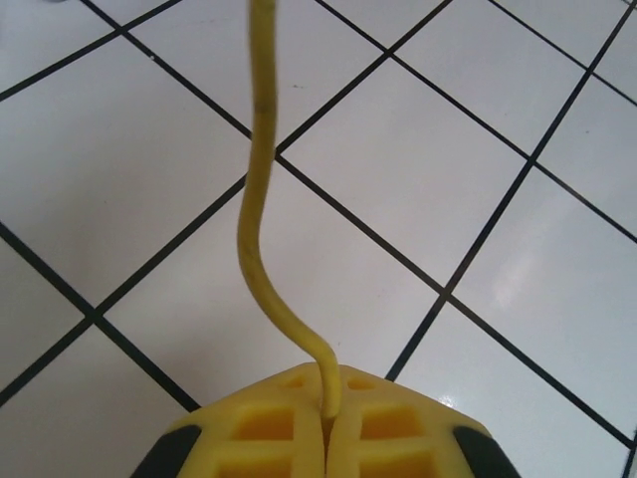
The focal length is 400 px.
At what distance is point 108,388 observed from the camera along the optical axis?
0.134 metres

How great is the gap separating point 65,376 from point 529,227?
0.689 feet

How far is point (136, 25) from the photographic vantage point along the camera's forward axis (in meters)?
0.195

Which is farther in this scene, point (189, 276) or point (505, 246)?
point (505, 246)

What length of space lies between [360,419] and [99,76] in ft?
0.619

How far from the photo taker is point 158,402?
0.136 m

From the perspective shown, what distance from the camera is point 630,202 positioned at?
0.715 feet

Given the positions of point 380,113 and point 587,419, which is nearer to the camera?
point 587,419

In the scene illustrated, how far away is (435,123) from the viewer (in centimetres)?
21.0

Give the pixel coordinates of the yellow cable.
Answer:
(249, 200)

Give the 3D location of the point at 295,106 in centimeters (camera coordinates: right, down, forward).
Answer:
(-1.1, -6.7, 19.6)

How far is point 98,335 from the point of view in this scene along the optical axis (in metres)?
0.140

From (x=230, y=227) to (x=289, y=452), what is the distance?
4.62 inches

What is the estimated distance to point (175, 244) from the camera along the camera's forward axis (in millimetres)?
158

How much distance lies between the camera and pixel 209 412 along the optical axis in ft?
0.227

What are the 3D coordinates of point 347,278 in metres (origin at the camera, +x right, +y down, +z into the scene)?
(0.013, 0.016, 0.167)

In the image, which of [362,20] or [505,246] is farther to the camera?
[362,20]

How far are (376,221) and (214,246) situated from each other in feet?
0.239
